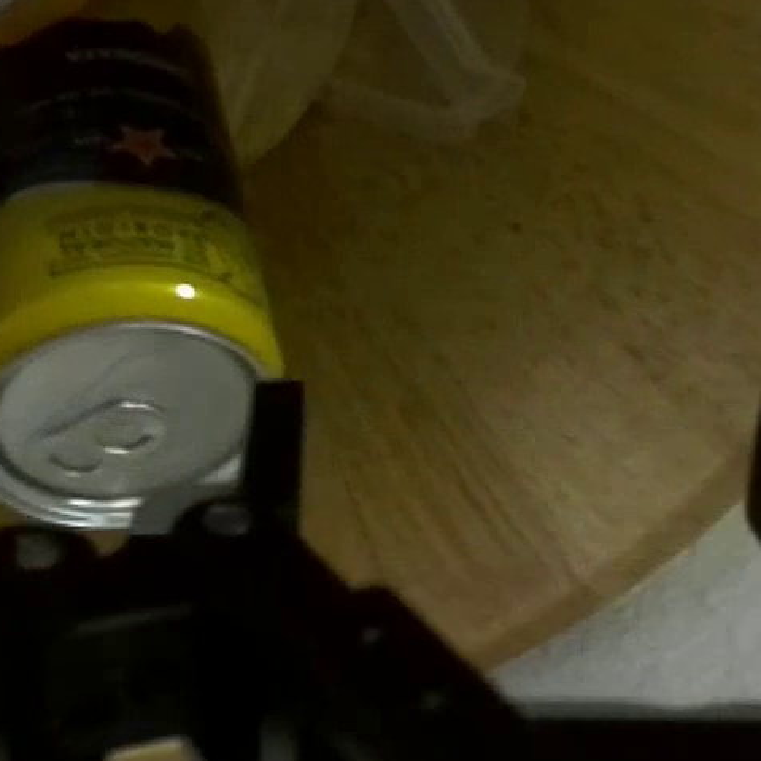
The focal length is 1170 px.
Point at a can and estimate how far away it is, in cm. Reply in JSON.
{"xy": [119, 340], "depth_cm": 19.0}
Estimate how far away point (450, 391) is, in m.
0.291
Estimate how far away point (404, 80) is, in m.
0.281
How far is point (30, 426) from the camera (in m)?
0.197
